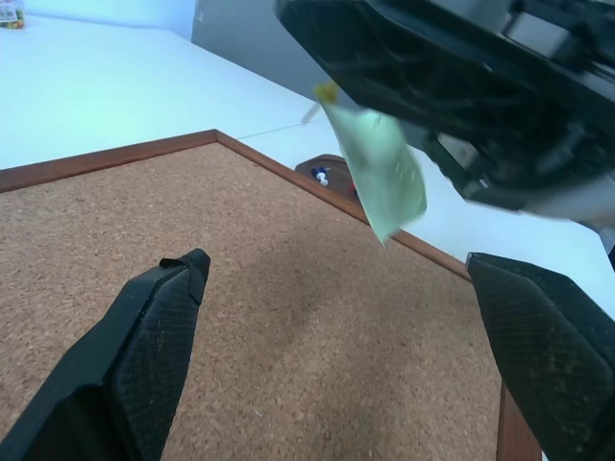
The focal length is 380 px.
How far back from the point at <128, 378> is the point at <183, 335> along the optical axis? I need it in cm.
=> approximately 2.5 cm
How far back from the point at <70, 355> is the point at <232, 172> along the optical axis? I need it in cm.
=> approximately 22.6 cm
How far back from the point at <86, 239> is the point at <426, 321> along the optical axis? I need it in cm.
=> approximately 3.0 cm
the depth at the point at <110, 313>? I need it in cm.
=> approximately 6.8 cm
